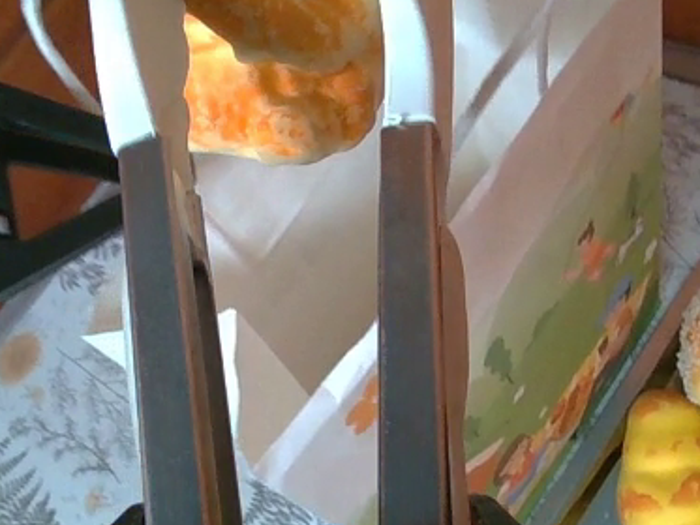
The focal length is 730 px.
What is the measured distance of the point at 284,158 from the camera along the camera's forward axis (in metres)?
0.15

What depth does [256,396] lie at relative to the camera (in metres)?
0.22

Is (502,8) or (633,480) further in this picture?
(633,480)

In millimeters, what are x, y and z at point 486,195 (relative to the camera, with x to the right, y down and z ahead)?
(39, -19, 213)

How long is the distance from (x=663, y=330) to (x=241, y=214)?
0.28 m

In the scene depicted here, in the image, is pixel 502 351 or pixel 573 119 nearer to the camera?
pixel 573 119

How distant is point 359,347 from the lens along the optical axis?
20.9cm

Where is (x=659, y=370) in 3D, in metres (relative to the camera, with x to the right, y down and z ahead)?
(0.177, 0.062, 0.431)

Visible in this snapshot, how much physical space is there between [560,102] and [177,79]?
0.498ft

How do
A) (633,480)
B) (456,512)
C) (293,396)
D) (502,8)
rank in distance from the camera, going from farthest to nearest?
(633,480), (502,8), (293,396), (456,512)

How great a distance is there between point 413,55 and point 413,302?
3.4 cm

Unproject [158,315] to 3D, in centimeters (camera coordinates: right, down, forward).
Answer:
(-2.3, 0.7, 8.7)

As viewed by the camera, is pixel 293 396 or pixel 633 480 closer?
pixel 293 396

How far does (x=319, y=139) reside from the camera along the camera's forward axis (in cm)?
14.8

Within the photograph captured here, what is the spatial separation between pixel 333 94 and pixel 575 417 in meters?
0.31

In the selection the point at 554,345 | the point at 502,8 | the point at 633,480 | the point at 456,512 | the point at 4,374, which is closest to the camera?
the point at 456,512

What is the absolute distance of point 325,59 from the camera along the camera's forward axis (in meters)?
0.14

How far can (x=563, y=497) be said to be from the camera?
1.361ft

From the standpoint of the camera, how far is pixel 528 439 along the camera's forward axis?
1.138 ft

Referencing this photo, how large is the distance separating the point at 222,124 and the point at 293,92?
1.6cm

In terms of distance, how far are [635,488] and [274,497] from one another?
0.709 feet

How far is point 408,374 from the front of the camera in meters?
0.08

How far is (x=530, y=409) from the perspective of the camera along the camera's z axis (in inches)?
13.04
